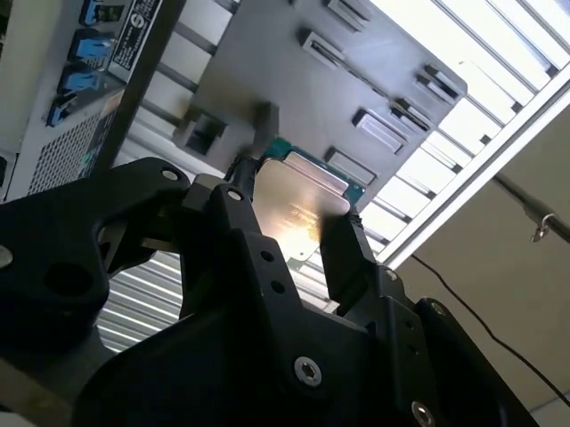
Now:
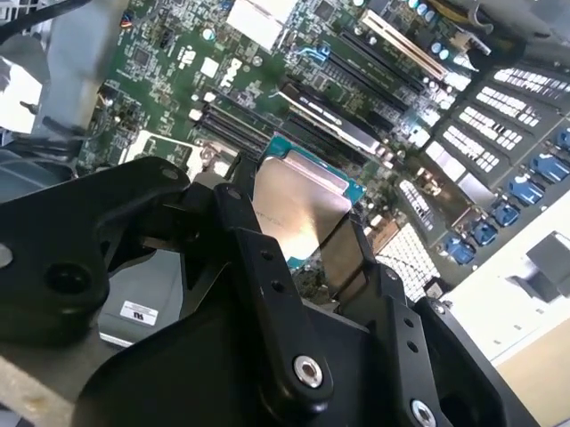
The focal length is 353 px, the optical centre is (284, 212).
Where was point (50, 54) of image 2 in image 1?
out of view
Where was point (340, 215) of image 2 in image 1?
moved
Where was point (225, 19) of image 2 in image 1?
out of view
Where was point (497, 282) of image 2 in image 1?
hidden
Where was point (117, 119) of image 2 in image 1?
out of view
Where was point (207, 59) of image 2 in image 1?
out of view
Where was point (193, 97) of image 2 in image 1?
out of view
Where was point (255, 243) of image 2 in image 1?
on the gripper
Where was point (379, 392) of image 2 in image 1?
on the gripper
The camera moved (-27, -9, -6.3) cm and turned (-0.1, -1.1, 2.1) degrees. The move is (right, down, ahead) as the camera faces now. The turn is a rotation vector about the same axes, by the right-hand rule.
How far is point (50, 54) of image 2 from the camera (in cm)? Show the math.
In image 1: out of view, so can't triangulate
Depth ≈ 31.2 cm
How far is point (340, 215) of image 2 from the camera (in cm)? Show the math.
In image 1: it moved, so can't triangulate
Depth ≈ 14.4 cm
